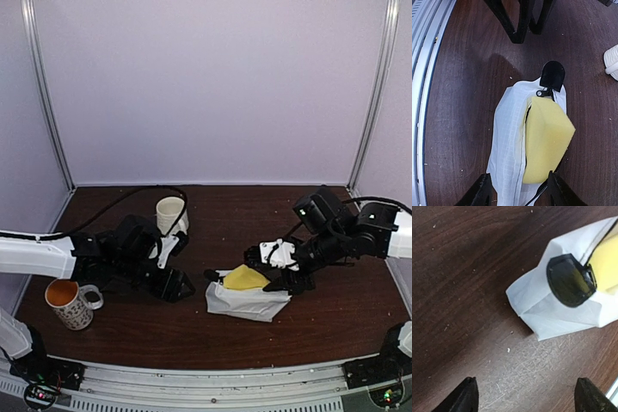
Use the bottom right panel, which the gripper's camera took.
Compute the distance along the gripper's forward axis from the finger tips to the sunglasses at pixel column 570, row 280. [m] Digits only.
0.036
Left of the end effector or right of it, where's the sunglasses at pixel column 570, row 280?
right
